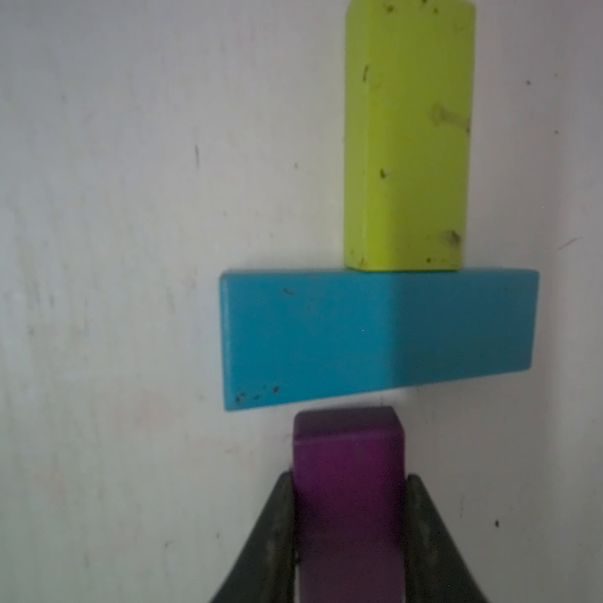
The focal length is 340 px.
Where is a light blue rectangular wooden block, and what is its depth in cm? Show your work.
Pixel: (321, 333)
Endpoints: (379, 272), (381, 389)
Size in the image = sqrt((381 - 379)**2 + (389 - 272)**2) = 117 px
Real size ~ 2.9 cm
Depth = focal length * real size / size in the image = 340 * 2.9 / 117 = 8.4 cm
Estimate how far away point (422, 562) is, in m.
0.067
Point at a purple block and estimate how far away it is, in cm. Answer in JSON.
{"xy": [348, 442], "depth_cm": 8.5}
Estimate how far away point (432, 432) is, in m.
0.117
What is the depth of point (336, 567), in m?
0.085
